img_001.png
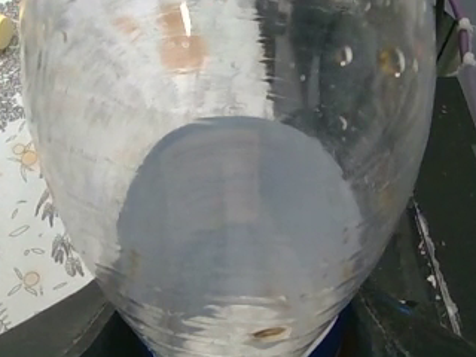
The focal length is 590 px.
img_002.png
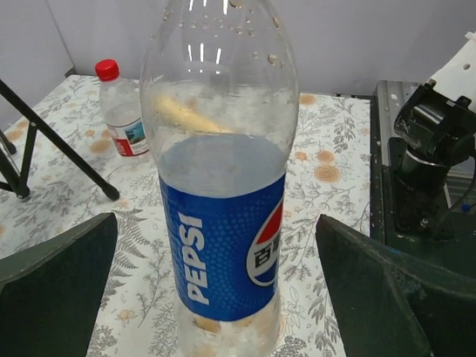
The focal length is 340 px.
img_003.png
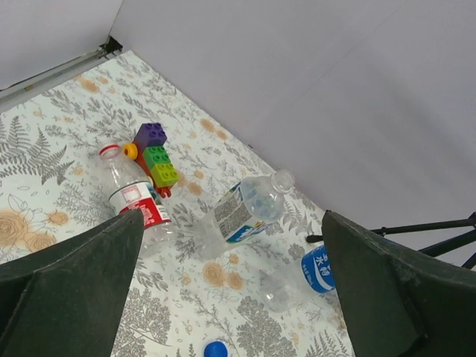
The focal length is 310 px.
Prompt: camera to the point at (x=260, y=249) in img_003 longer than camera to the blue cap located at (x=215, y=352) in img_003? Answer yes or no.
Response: yes

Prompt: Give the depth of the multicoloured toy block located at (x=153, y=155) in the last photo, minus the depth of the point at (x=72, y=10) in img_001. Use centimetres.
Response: 40.2

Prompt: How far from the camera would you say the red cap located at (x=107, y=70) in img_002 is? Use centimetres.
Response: 46.5

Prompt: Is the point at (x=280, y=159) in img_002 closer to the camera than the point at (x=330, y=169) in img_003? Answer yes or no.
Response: yes

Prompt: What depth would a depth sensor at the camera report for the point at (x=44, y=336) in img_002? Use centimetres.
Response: 8.7

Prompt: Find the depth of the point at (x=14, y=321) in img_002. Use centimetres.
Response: 7.5

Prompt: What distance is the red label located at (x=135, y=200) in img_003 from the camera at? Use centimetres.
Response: 39.7

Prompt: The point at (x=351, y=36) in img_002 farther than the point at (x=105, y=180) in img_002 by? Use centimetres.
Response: 17.5

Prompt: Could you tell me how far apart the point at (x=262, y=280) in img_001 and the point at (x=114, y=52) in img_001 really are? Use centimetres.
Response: 3.5

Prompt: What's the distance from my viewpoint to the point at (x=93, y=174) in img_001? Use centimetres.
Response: 7.9

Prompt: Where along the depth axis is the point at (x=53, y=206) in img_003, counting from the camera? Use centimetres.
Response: 38.3

